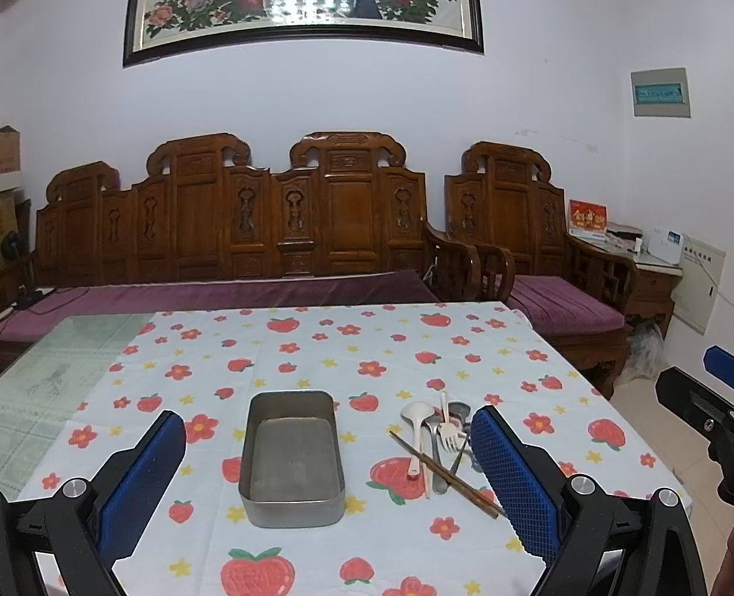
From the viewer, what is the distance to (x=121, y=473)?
0.065m

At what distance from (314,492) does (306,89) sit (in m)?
1.588

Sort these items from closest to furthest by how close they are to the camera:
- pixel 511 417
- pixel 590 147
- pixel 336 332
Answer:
pixel 511 417
pixel 336 332
pixel 590 147

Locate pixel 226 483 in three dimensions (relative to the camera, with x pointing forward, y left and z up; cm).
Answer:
(39.5, 18.0, -24.5)

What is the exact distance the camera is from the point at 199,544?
0.984 feet

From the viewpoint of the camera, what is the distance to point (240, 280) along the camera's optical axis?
4.926 ft

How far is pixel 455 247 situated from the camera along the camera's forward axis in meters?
1.207

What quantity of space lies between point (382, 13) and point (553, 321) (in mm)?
1548

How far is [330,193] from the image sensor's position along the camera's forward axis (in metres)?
1.535

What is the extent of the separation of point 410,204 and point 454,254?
1.496 feet

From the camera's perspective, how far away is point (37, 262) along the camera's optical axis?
1.334 metres

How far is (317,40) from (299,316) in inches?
52.32

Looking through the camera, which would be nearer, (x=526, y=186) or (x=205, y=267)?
(x=205, y=267)

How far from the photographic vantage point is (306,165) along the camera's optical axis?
1512 millimetres

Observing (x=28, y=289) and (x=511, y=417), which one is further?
(x=28, y=289)

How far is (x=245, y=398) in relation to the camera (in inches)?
22.50

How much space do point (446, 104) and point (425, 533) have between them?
1.704 meters

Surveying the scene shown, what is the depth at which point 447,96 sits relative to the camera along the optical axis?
1.492 m

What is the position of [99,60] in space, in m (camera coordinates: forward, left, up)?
(1.144, 1.350, 1.293)

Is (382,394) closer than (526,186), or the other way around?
(382,394)

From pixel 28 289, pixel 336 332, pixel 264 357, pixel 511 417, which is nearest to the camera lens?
pixel 511 417

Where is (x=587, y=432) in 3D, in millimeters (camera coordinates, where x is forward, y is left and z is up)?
(495, -386, -223)

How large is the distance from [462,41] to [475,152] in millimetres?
594
